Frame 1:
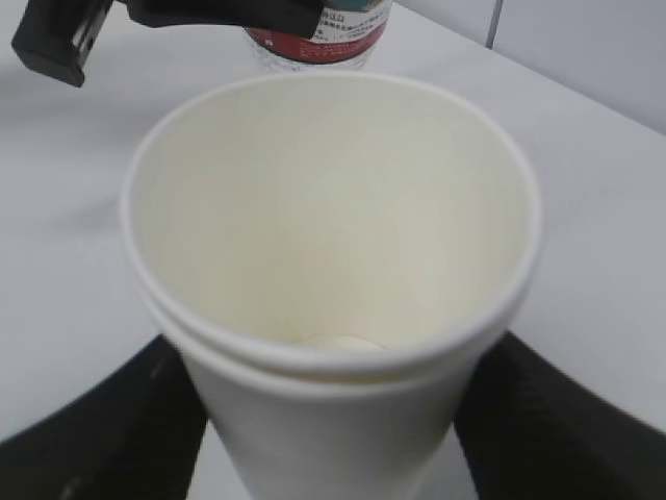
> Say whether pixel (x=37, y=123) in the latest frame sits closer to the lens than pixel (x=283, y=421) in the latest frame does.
No
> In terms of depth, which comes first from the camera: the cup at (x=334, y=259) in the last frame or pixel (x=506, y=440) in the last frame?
Pixel (x=506, y=440) in the last frame
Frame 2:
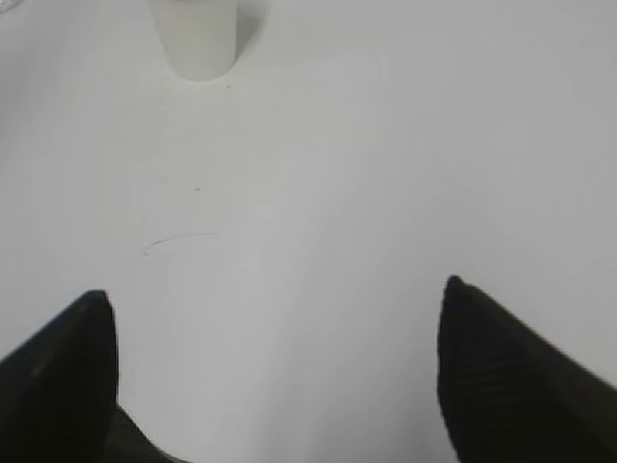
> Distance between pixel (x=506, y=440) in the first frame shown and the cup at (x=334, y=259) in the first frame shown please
62 mm
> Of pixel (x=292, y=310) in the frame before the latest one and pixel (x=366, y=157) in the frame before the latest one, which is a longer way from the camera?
Pixel (x=292, y=310) in the frame before the latest one
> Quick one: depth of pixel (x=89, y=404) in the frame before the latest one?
78 mm
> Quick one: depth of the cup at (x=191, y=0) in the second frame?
387 mm
